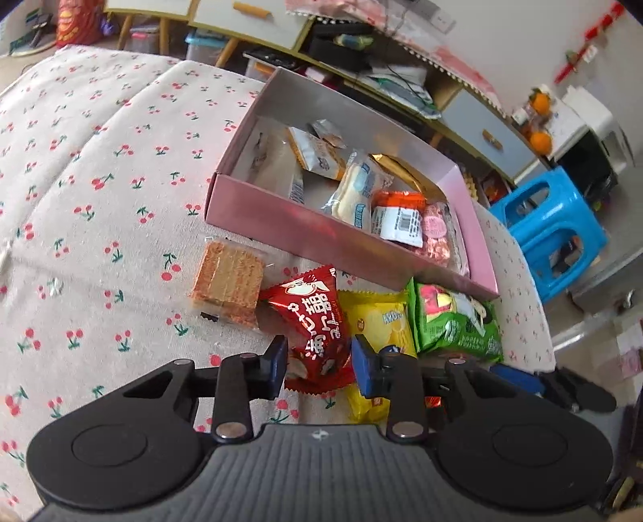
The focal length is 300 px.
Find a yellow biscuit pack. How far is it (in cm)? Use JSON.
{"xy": [378, 316], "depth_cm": 19.0}
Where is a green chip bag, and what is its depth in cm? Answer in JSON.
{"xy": [447, 319], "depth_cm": 19.2}
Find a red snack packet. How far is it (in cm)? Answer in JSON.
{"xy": [320, 367], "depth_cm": 14.2}
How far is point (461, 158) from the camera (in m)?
1.28
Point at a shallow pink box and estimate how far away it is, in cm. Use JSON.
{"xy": [240, 207], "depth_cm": 17.4}
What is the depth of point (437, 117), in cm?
87.8
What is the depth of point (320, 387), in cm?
14.1
